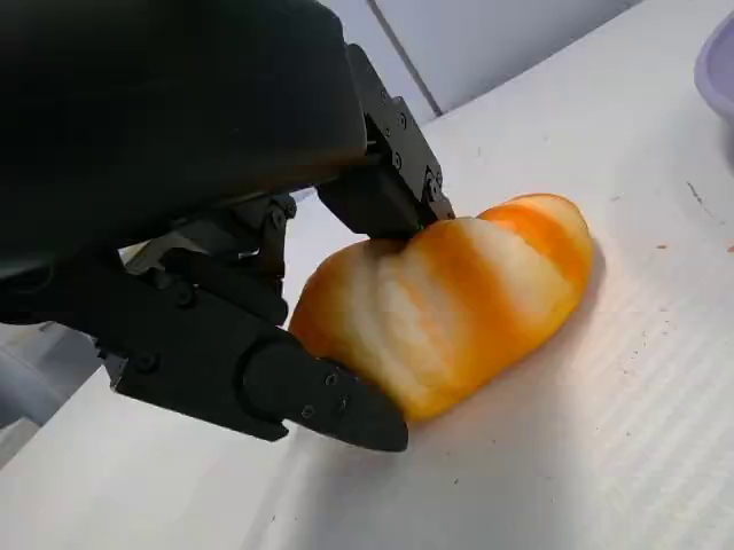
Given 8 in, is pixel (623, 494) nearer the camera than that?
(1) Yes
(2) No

1

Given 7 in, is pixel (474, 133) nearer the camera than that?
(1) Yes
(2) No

2

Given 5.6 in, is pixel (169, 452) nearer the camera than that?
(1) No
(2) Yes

1

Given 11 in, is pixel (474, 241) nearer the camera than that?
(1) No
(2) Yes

2

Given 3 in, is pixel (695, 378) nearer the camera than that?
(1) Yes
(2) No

2

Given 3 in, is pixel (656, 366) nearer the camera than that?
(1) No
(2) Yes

1

